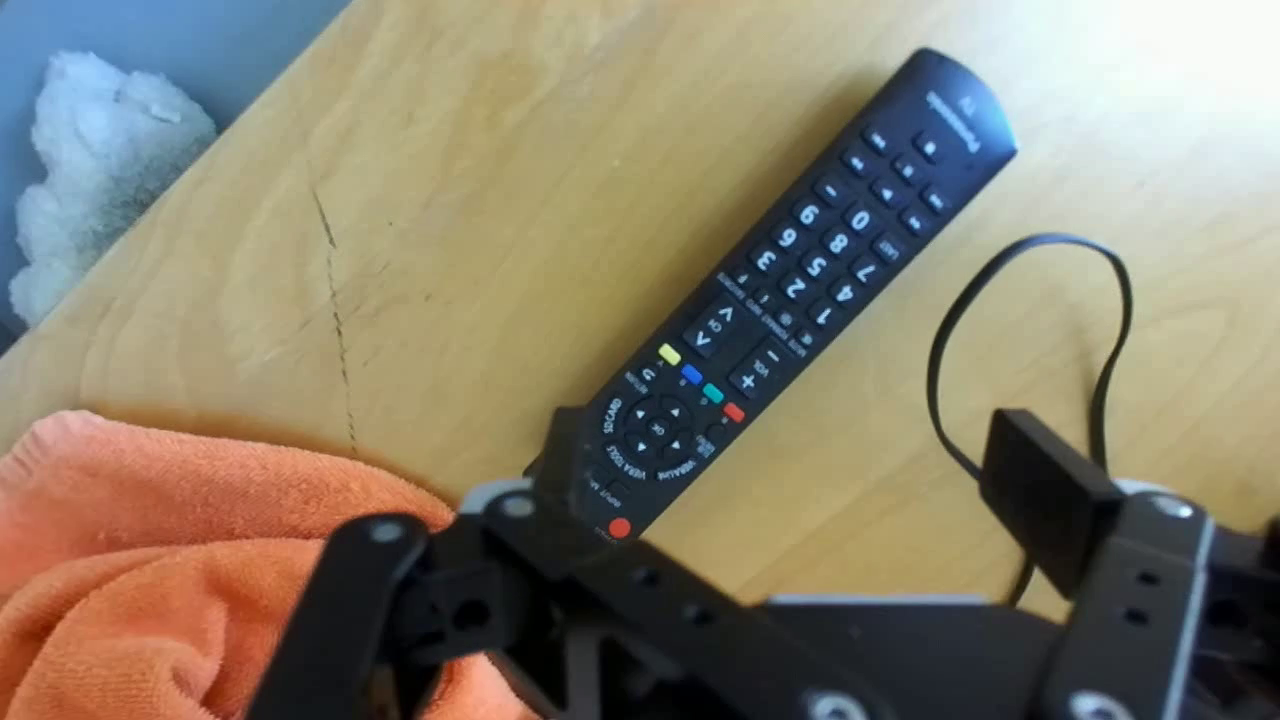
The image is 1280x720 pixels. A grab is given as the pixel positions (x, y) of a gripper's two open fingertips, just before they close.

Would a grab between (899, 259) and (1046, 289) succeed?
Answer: No

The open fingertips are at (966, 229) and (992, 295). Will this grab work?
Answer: Yes

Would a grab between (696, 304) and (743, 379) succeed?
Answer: No

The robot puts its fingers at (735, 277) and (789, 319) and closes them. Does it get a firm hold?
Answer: No

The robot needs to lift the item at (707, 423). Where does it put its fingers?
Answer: [[694, 235], [827, 359]]

